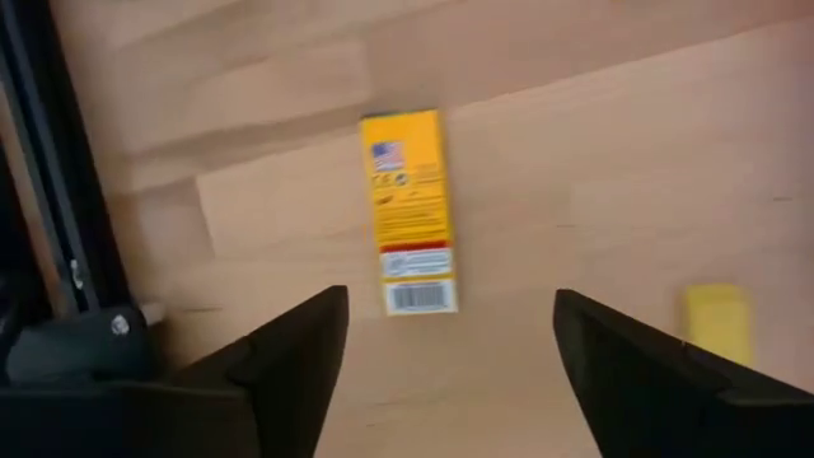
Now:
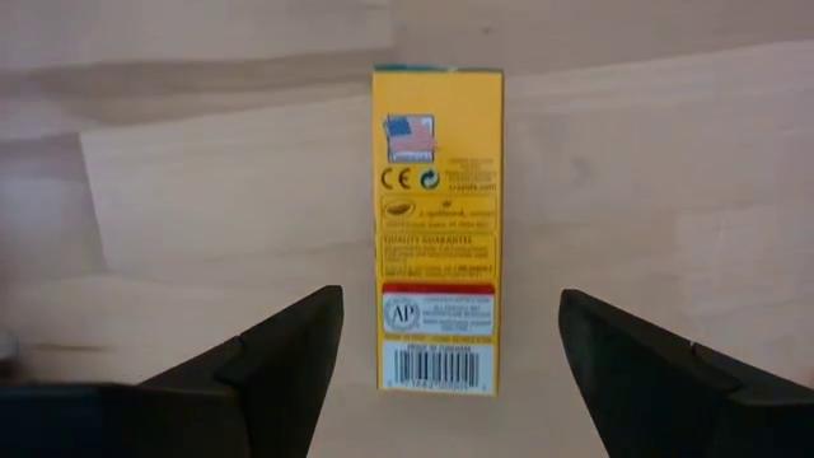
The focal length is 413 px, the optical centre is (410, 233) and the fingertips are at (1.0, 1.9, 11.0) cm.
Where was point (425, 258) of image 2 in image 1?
[404, 229]
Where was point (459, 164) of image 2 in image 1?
[417, 168]
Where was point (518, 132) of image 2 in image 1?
[456, 141]
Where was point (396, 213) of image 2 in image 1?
[383, 202]
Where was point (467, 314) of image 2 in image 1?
[433, 261]
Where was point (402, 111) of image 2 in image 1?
[380, 140]
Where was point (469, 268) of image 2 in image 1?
[432, 232]
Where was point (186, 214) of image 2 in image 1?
[260, 217]
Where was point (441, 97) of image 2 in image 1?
[401, 130]
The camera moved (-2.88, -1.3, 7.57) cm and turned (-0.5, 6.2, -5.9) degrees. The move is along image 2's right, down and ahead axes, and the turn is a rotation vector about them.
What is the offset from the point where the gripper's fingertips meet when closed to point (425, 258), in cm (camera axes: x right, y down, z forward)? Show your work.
Same point in image 1: (404, 229)
Lens distortion: small
Corrected for the turn = (404, 229) rotated by (0.5, -6.2, 5.9) degrees = (360, 222)
Parallax in x = 360 - 425 = -65 px
Pixels from centre = 360 - 410 = -50 px
Depth = (focal length × move right - pixels from centre × move ahead) / parallax = (413 × (-2.88) - (-50) × 7.57) / (-65) = (-1189.44 - (-378.5)) / (-65) = -810.94 / (-65) = 12.5 cm
Right of the camera = (x - centre x) × depth / focal length = (425 - 410) × 12.5 / 413 = 0.5 cm
Down from the camera = (y - centre y) × depth / focal length = (258 - 233) × 12.5 / 413 = 0.8 cm
From the fingertips = (right, down, depth) - fingertips = (0.5, 0.8, 12.5) - (1.0, 1.9, 11.0) = (-0.5, -1.1, 1.5) cm
Is that point where the fingertips would close? no
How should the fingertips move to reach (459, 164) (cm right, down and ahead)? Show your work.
Same point in image 1: (417, 168)
Lens distortion: small
Corrected for the turn = (417, 168) rotated by (0.5, -6.2, 5.9) degrees = (379, 163)
Parallax in x = 379 - 459 = -80 px
Pixels from centre = 379 - 410 = -31 px
Depth = (focal length × move right - pixels from centre × move ahead) / parallax = (413 × (-2.88) - (-31) × 7.57) / (-80) = (-1189.44 - (-234.67)) / (-80) = -954.77 / (-80) = 11.9 cm
Right of the camera = (x - centre x) × depth / focal length = (459 - 410) × 11.9 / 413 = 1.4 cm
Down from the camera = (y - centre y) × depth / focal length = (164 - 233) × 11.9 / 413 = -2.0 cm
From the fingertips = (right, down, depth) - fingertips = (1.4, -2.0, 11.9) - (1.0, 1.9, 11.0) = (0.4, -3.9, 0.9) cm
Is that point where the fingertips would close? no
